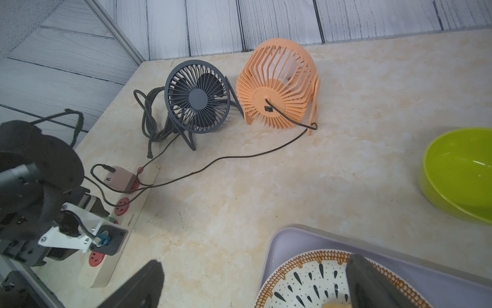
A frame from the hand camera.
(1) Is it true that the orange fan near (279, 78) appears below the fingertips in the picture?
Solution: No.
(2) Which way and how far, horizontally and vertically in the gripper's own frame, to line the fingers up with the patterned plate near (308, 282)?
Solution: 0.076 meters right, then 0.133 meters down.
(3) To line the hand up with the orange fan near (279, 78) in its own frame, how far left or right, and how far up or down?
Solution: 0.053 meters right, then 0.078 meters up.
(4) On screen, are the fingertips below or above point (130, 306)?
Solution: Above.
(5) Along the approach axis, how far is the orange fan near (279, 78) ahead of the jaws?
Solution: 0.257 meters.
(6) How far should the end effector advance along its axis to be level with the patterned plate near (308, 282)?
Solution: 0.071 meters.
